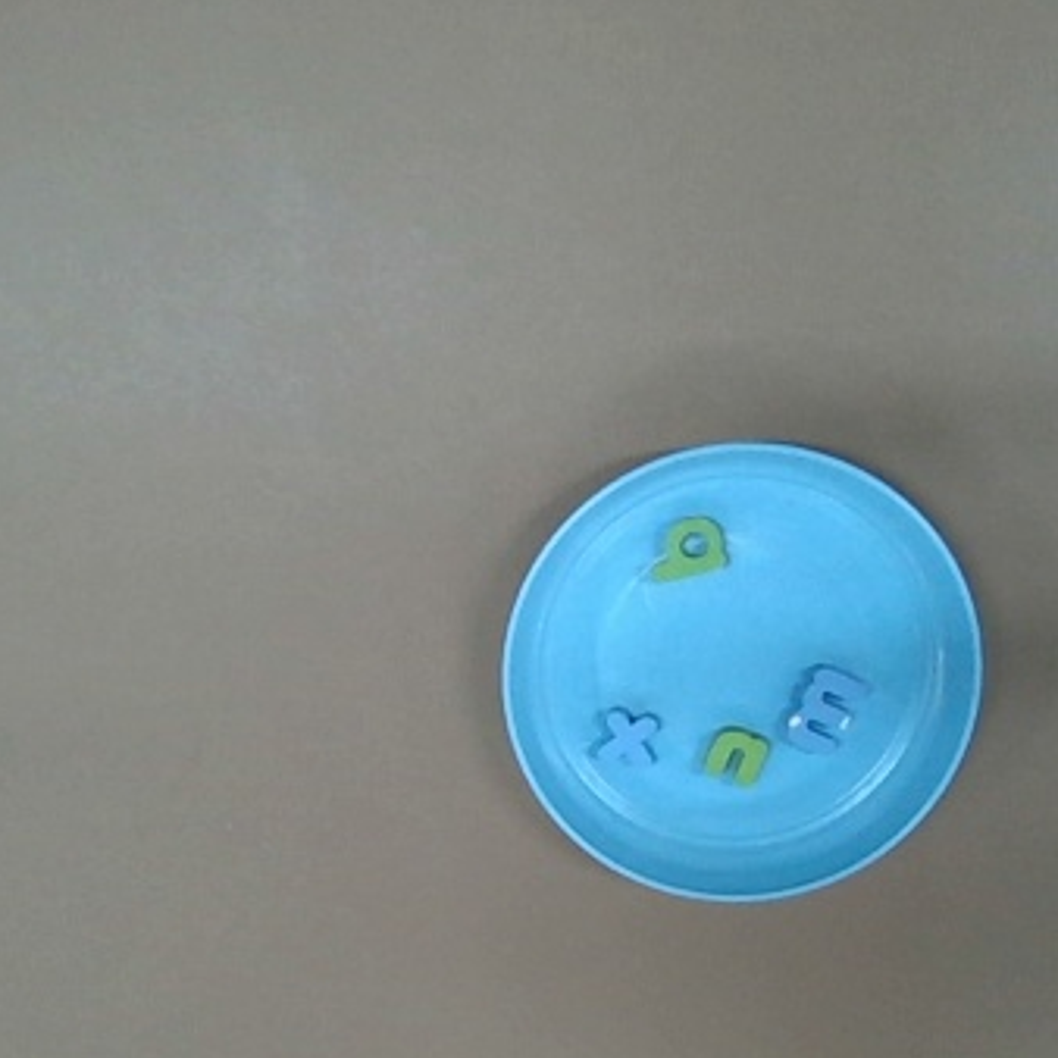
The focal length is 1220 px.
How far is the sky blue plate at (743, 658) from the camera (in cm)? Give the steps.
True span ~ 19.9 cm
Edges: (505, 672), (981, 672)
Apparent span = 981 - 505 = 476 px
Depth = focal length * true span / apparent span = 1220 * 19.9 / 476 = 51.0 cm
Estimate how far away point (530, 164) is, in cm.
48.4
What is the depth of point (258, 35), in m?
0.477
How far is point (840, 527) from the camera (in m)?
0.509
